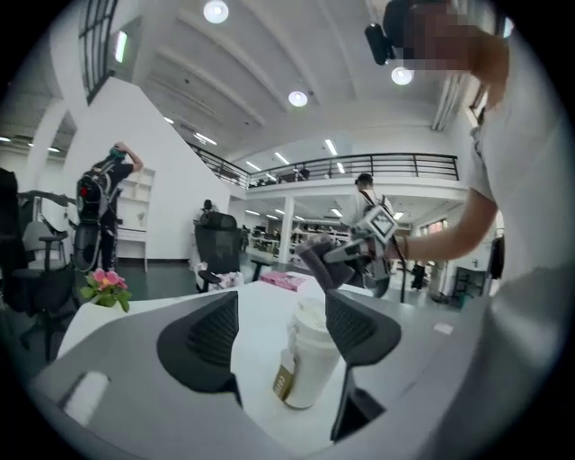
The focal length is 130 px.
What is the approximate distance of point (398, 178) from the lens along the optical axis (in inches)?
111.33

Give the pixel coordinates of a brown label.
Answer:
(284,382)

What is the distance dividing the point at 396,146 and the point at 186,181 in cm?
576.8

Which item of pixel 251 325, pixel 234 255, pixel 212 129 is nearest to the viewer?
pixel 251 325

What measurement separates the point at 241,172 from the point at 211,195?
2.991 metres

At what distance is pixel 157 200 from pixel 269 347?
324.9 centimetres

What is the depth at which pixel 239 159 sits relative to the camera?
6264mm

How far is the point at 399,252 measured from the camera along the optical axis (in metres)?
0.266

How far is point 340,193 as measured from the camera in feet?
12.234

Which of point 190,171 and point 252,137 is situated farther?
point 252,137

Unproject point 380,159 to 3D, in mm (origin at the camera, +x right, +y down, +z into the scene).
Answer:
(2874, -2009, 3273)

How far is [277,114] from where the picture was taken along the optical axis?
15.870ft

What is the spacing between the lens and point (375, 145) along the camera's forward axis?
3370 millimetres

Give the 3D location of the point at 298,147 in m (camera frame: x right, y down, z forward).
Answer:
(0.680, -3.536, 5.517)

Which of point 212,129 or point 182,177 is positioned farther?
point 212,129

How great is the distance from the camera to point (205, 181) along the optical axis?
306.9 centimetres

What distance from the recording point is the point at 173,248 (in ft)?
8.408

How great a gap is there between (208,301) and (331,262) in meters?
0.275
